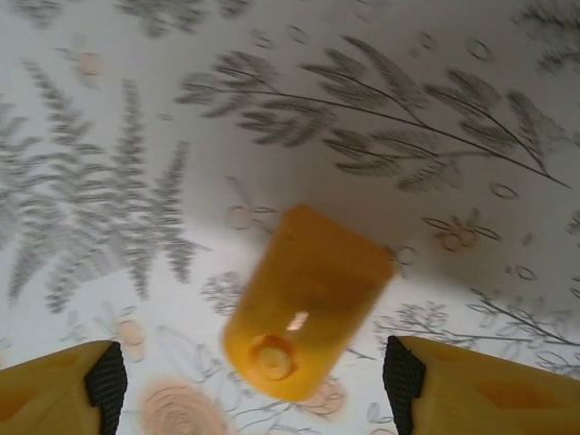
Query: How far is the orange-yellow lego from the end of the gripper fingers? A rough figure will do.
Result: 2 cm
